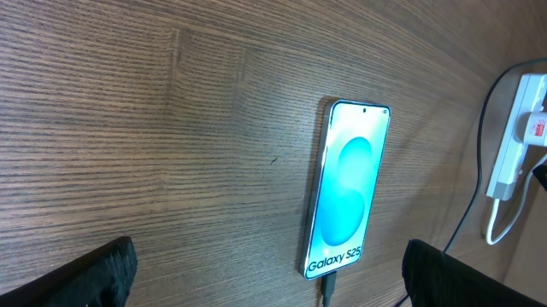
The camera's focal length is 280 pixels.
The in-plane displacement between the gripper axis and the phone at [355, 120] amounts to 2.4 inches to the right and 0.1 inches up.
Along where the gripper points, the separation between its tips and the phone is 5.0 inches.
